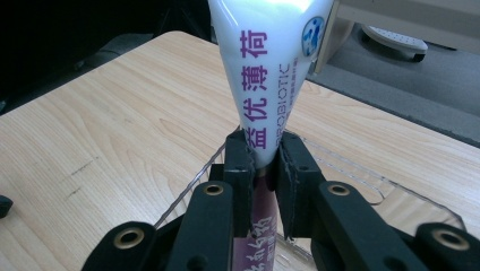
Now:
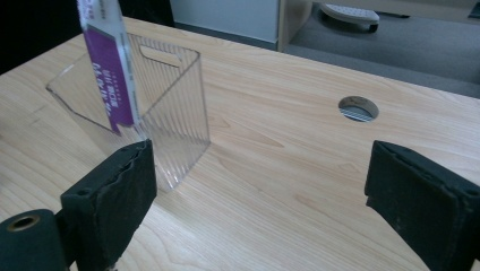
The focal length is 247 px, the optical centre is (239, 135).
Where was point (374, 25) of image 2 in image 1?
[420, 54]
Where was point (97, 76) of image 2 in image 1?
hidden
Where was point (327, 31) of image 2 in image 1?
[368, 54]
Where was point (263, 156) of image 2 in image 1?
out of view
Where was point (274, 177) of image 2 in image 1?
out of view
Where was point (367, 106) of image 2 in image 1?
out of view
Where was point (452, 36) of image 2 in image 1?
out of view
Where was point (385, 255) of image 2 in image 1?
out of view
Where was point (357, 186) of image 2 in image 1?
out of view
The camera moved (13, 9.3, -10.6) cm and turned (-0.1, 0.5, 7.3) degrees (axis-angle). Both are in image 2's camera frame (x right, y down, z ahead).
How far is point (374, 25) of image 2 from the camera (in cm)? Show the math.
Match in image 1: (420, 54)
Lens distortion: small
With the camera's turn undone = (420, 54) rotated by (0.1, -0.5, -7.3) degrees = (405, 32)
Disparity in x = 405 - 374 = 31 px
Pixels from centre = 405 - 239 = 166 px
Depth = (focal length · move right - pixels from centre · move ahead) / disparity = (247 · 13 - 166 · (-10.6)) / 31 = (3211 - (-1759.6)) / 31 = 4970.6 / 31 = 160.3 cm
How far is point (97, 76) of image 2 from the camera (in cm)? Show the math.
Match in image 1: hidden, so can't triangulate
Depth ≈ 23.5 cm
